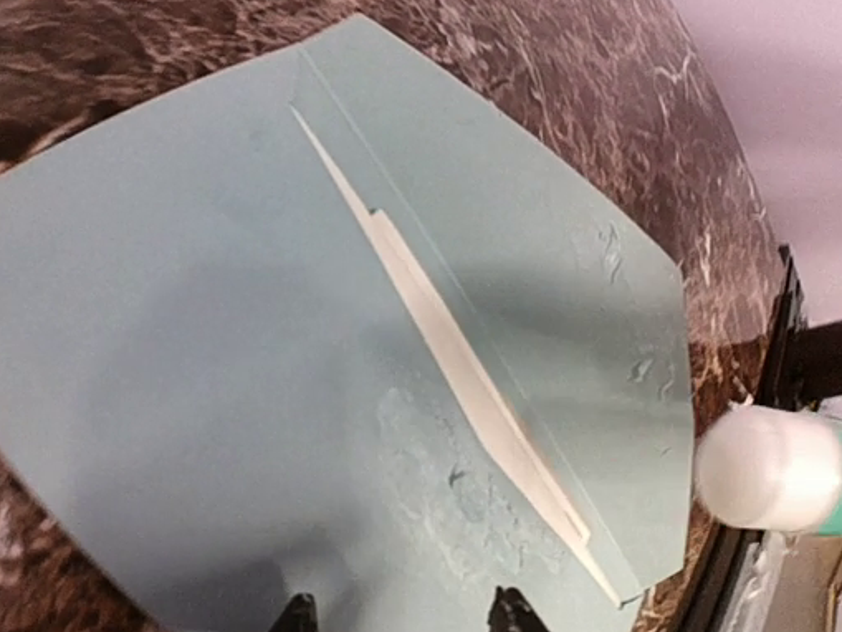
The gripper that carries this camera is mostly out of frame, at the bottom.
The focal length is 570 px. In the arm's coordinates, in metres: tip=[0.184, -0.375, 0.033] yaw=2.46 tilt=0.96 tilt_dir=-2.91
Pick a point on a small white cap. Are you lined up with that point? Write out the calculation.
Small white cap: at (770, 465)
Where the gripper would land if it went straight down: (342, 599)
Offset right in the picture ≈ 0.026 m
Offset up in the picture ≈ 0.022 m
Picture right, in the arm's axes = (cos(yaw), sin(yaw)) = (cos(2.46), sin(2.46)) = (-0.777, 0.630)
Picture up, in the arm's axes = (-sin(yaw), cos(yaw)) = (-0.630, -0.777)
Move = offset right × picture right + offset up × picture up = 0.026 × (-0.777, 0.630) + 0.022 × (-0.630, -0.777) = (-0.034, -0.001) m
Goal = tip + move = (0.184, -0.375) + (-0.034, -0.001) = (0.150, -0.376) m
Distance to move = √((-0.034)² + (-0.001)²) = 0.034 m
Lined up (within 0.02 m)? 0.034 ≥ 0.02, so no
